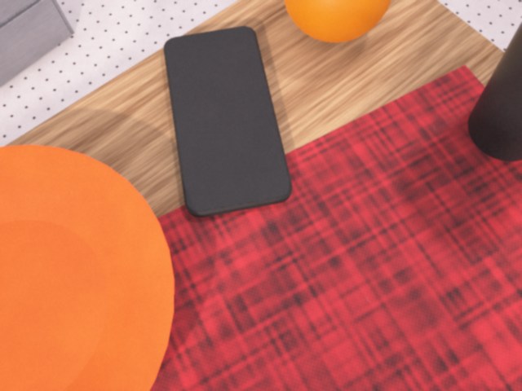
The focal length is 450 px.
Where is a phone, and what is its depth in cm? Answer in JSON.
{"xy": [224, 123], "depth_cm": 30.3}
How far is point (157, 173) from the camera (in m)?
0.300
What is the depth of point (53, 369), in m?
0.250
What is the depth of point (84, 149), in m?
0.307
